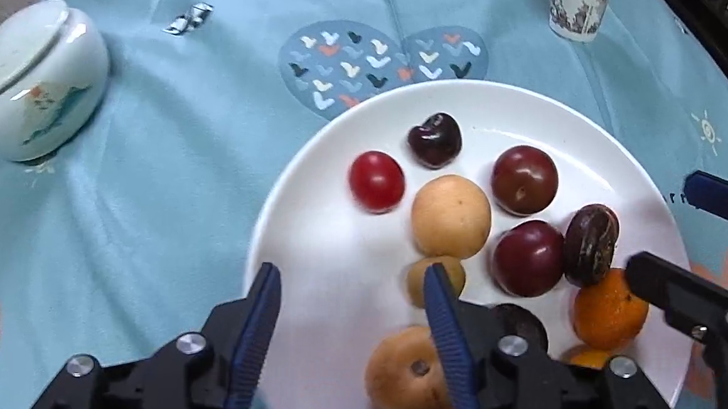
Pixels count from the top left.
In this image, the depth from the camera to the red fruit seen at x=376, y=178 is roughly 8 inches.
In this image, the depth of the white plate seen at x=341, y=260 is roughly 8 inches.
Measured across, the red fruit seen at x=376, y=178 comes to 1 inch.
